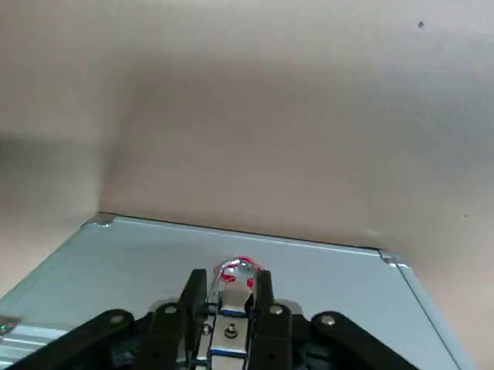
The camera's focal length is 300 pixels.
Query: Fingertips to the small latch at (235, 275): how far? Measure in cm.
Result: 2.4 cm
